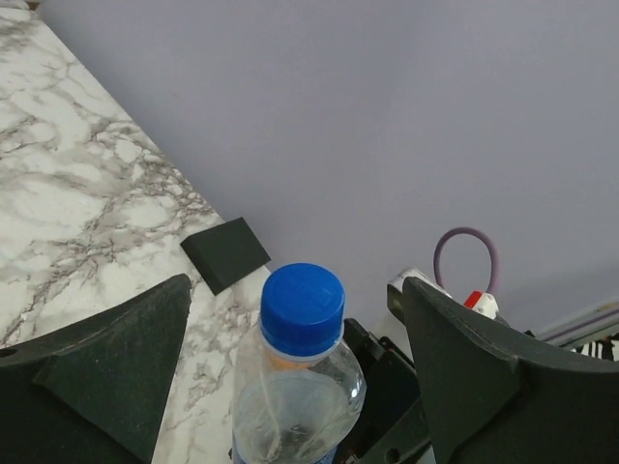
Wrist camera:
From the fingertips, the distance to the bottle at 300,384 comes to 4.0 cm.
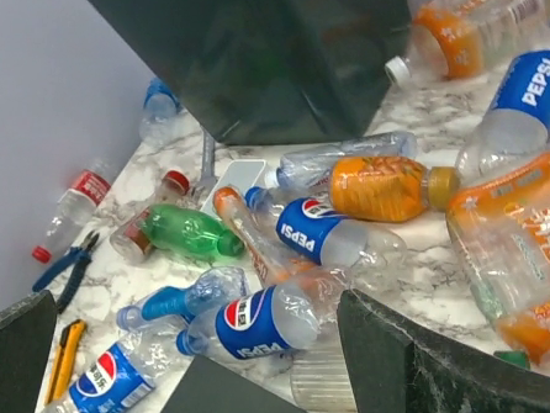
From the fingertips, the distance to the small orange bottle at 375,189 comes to 36.5 cm.
